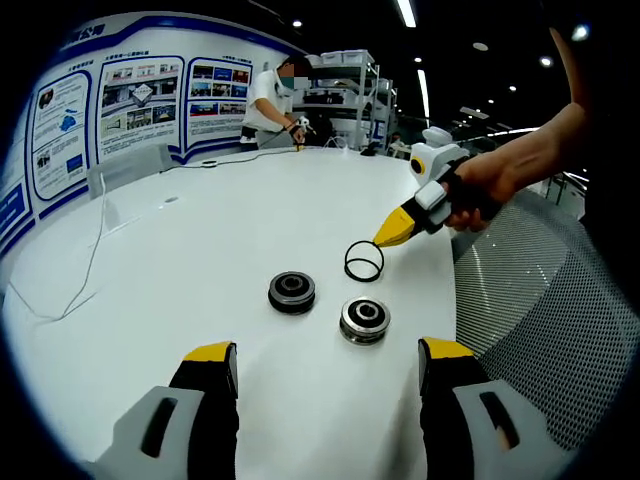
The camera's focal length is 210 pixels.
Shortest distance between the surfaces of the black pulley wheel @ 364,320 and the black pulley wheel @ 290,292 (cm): 2.8
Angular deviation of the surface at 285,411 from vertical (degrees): 90
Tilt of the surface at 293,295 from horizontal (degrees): 13
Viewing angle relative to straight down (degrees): 60
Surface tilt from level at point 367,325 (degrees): 14
